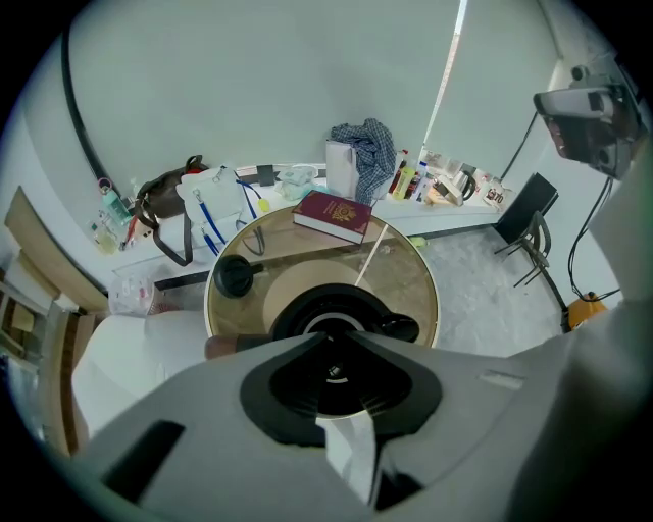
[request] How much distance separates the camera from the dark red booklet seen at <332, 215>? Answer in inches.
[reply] 17.9 in
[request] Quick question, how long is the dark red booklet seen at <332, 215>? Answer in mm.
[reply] 222 mm
